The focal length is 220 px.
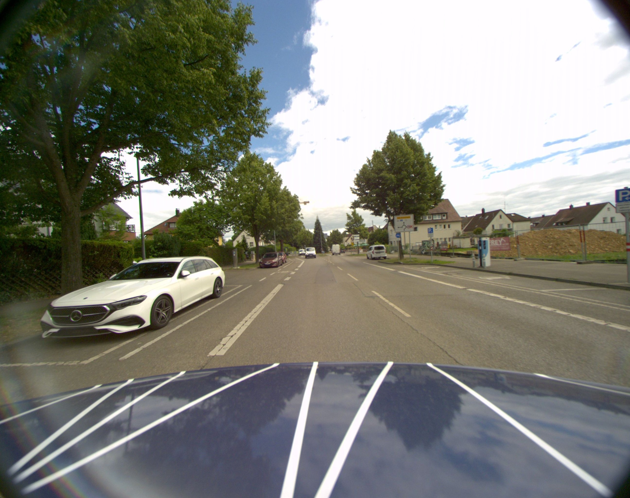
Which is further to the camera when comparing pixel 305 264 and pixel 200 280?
pixel 305 264

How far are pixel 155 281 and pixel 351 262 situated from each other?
62.8 feet

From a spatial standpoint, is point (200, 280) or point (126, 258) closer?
point (200, 280)

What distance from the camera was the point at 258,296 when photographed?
823 centimetres

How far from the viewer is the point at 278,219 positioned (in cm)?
2418

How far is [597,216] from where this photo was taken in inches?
1993

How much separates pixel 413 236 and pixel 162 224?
184ft

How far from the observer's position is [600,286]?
711cm

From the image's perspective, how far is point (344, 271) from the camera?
52.4 feet

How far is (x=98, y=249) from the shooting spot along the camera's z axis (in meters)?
10.2

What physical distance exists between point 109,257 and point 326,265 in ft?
49.8

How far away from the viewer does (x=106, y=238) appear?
18.0m

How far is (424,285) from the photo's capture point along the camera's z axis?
29.7ft

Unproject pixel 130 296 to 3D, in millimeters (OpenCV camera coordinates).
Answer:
(-3733, 905, 4437)

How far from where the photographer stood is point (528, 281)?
8985 millimetres

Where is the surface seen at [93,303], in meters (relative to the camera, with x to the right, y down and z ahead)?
(-4.12, 0.96, 4.10)

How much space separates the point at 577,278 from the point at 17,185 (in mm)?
19208

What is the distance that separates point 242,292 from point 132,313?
16.2 feet

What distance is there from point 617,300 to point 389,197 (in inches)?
631

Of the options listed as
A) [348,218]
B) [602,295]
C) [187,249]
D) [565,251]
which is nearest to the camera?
[602,295]

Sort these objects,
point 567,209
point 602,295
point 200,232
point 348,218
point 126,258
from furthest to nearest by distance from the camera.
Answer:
1. point 567,209
2. point 348,218
3. point 200,232
4. point 126,258
5. point 602,295

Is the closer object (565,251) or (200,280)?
(200,280)

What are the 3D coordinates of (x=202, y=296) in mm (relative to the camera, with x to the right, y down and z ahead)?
(-3337, 1332, 6511)
